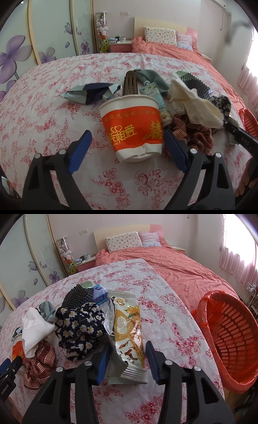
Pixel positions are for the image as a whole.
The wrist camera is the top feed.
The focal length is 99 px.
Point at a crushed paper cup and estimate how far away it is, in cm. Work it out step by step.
Position in the image: (131, 127)
Opposite edges: (106, 135), (161, 120)
Span in pixels = sqrt((161 - 106)^2 + (135 - 120)^2) = 57 px
Physical span: about 7.3 cm
Distance = focal length * physical span / span in pixels = 99 * 7.3 / 57 = 12.7 cm
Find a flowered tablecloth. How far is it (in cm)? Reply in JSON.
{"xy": [48, 113], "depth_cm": 16.7}
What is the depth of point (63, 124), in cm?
15.3
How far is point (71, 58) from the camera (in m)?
0.399
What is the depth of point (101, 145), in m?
0.134
